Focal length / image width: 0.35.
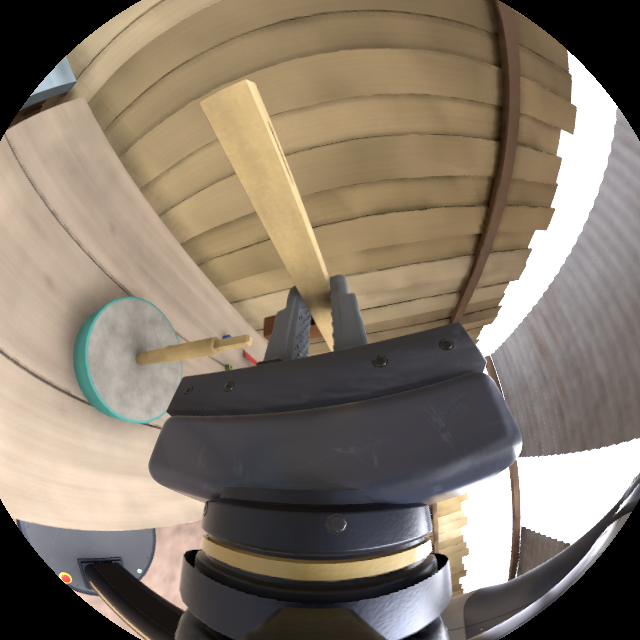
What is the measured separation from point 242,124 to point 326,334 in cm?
15.2

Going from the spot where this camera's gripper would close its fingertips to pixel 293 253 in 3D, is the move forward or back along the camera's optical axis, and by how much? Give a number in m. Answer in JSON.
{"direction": "back", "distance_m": 0.049}

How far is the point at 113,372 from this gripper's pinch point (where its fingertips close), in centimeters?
25.6

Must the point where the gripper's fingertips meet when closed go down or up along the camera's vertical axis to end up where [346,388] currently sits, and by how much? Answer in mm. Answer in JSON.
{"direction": "down", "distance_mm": 38}

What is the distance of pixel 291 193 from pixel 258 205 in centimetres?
1.5

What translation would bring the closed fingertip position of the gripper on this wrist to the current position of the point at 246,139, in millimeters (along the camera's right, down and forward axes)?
(-26, -44, -98)

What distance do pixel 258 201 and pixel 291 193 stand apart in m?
0.01

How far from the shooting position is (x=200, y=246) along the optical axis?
1.490 feet

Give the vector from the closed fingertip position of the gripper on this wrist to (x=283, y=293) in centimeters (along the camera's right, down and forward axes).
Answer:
(-10.3, -5.5, 46.2)

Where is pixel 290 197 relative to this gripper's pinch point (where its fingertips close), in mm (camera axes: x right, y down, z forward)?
(-12, -30, -75)

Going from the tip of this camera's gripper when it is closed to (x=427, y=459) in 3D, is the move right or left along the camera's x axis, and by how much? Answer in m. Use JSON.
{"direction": "right", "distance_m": 0.021}

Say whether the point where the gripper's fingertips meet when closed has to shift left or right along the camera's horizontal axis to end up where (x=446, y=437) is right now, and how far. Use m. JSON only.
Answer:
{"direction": "right", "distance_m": 0.026}

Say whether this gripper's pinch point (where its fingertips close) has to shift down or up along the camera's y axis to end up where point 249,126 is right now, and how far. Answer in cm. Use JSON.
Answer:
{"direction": "up", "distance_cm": 4.7}

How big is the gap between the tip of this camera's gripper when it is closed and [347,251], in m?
0.38

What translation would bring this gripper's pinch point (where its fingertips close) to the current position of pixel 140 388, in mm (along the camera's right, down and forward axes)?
(-231, 108, 54)

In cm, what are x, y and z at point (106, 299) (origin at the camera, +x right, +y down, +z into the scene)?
(-31.5, -3.0, 21.6)

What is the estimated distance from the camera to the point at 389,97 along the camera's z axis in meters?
0.22

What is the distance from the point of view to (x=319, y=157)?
31.4 cm

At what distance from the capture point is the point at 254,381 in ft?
0.22

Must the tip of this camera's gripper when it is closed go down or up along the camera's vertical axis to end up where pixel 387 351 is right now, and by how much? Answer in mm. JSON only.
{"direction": "down", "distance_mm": 29}
